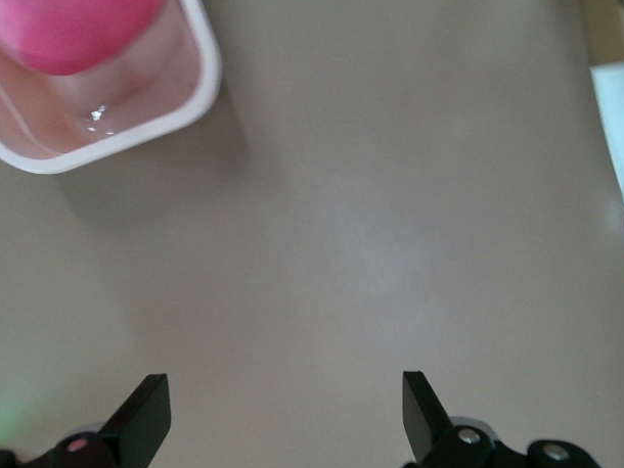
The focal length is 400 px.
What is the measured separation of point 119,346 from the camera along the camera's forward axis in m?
0.560

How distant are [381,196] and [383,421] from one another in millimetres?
344

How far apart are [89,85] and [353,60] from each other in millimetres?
327

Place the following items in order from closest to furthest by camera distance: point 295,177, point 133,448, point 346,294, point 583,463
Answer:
point 583,463
point 133,448
point 295,177
point 346,294

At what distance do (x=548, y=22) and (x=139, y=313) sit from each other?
663mm

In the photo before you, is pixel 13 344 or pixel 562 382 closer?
pixel 13 344

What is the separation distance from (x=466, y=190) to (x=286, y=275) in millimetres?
272

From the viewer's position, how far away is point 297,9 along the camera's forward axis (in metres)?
0.482

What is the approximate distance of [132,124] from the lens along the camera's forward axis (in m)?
0.495

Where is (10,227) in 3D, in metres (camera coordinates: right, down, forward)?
(-0.399, -0.009, 0.519)

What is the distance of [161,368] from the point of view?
568 mm

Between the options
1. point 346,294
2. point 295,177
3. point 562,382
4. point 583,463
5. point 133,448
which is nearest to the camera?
point 583,463

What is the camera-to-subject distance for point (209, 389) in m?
0.579

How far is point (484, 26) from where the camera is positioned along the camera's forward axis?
49.5 centimetres

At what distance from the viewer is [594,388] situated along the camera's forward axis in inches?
23.71

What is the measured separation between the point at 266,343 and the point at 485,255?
335 millimetres

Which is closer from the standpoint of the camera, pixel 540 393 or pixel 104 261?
pixel 104 261

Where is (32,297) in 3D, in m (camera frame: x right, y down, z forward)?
(-0.384, 0.088, 0.538)

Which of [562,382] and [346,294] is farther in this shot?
[562,382]

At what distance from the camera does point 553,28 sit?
19.63 inches

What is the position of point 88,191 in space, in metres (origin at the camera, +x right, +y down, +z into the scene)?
(-0.292, -0.056, 0.514)

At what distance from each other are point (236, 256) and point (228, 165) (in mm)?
124

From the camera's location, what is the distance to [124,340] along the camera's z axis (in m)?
0.559
